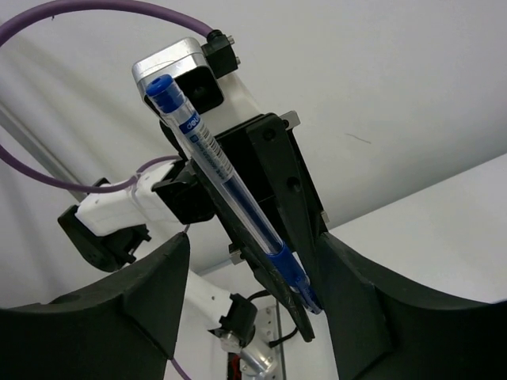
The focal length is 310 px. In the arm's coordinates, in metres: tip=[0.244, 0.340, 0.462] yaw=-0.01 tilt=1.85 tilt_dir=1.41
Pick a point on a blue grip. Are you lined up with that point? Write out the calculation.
Blue grip: pixel (283, 261)
Spot straight below the gripper: (288, 289)
Error right in the image ≈ 0.011 m
Error up in the image ≈ -0.013 m (as if seen from straight overhead; perspective puts the point's pixel above the landing spot)
Image right, in the arm's axes = (cos(yaw), sin(yaw)) = (cos(-0.01), sin(-0.01)) = (1.000, -0.010)
Image up, in the arm's axes = (-sin(yaw), cos(yaw)) = (0.010, 1.000)
Move = error right × image right + error up × image up = 0.011 × (1.000, -0.010) + (-0.013) × (0.010, 1.000) = (0.011, -0.013) m
New position = tip + move = (0.244, 0.340) + (0.011, -0.013) = (0.255, 0.327) m
Distance to move = √(0.011² + (-0.013)²) = 0.017 m
Lined up (within 0.02 m)? 0.017 < 0.02, so yes
